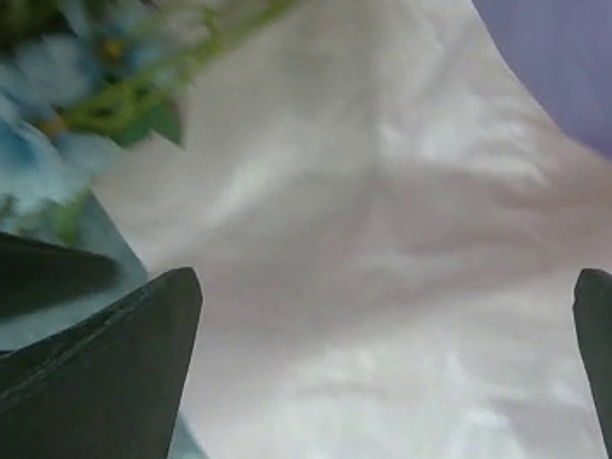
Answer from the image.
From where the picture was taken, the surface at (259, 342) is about 0.363 metres away.
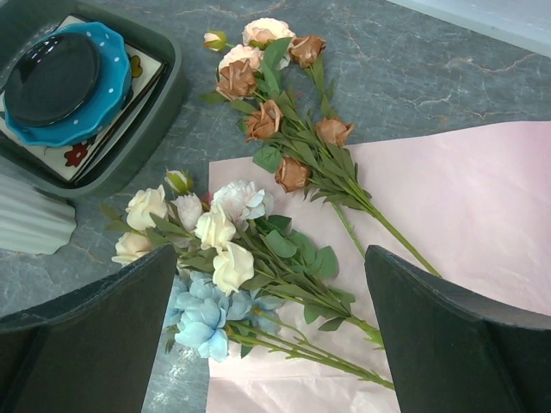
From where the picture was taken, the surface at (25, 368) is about 0.060 metres away.
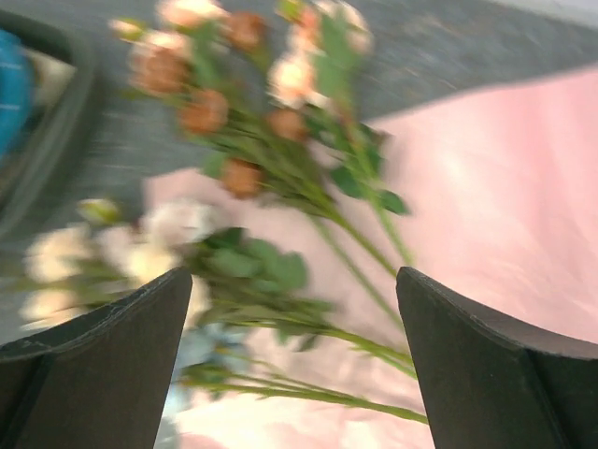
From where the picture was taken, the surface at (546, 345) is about 0.070 metres away.
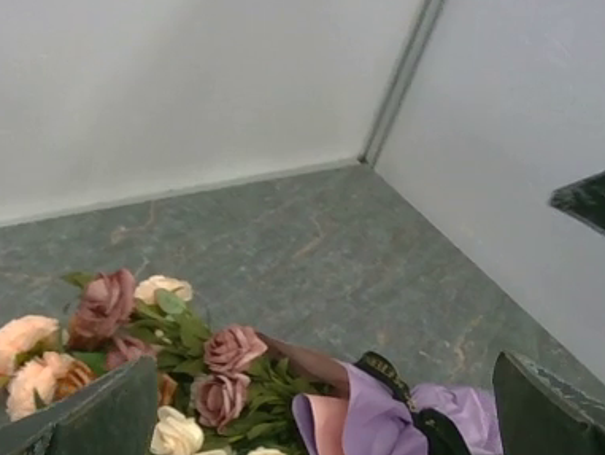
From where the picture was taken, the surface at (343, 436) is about 0.507 metres away.
